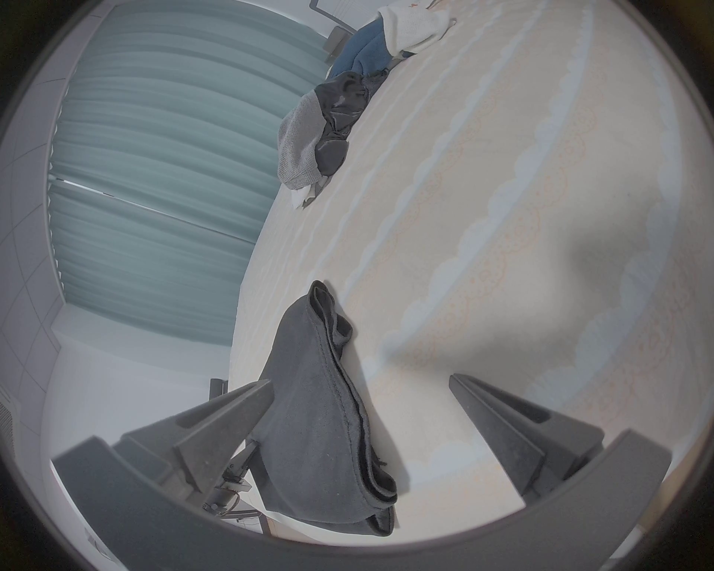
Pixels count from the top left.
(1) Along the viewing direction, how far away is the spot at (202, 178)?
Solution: 107 centimeters
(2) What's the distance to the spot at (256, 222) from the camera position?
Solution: 145 centimeters
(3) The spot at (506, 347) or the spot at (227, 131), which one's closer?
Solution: the spot at (506, 347)
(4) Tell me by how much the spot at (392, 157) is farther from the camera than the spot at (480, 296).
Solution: 9 centimeters
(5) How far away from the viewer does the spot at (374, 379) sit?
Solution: 13 centimeters
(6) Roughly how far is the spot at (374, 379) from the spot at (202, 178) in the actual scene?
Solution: 173 centimeters
